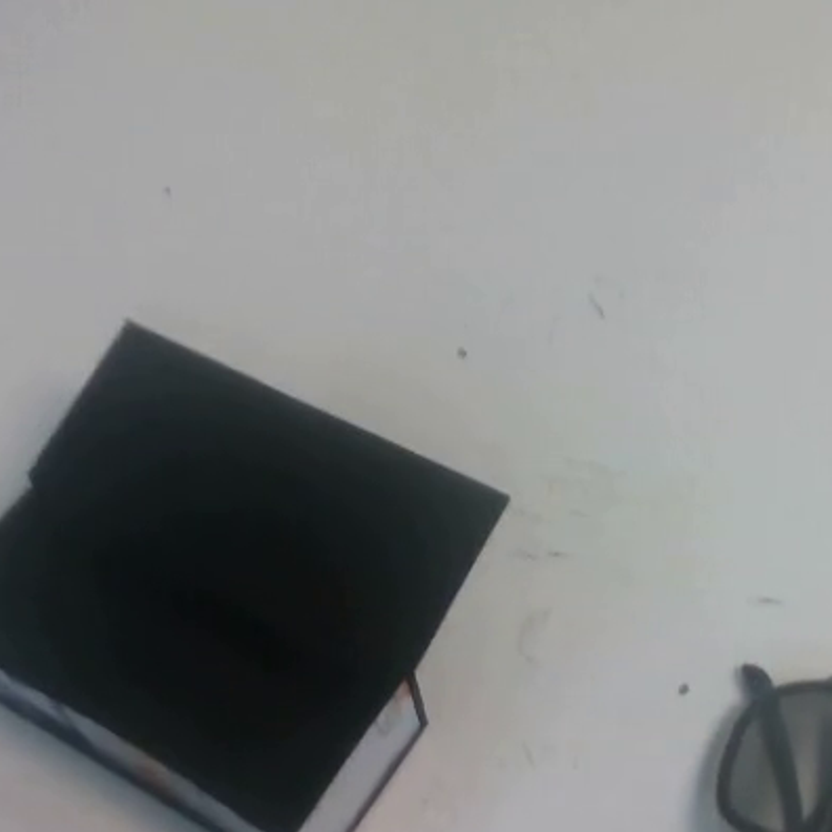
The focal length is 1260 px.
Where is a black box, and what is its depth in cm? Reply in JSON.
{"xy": [213, 593], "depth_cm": 42.1}
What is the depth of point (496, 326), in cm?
53.4
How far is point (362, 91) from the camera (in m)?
0.623
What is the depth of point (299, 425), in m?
0.441
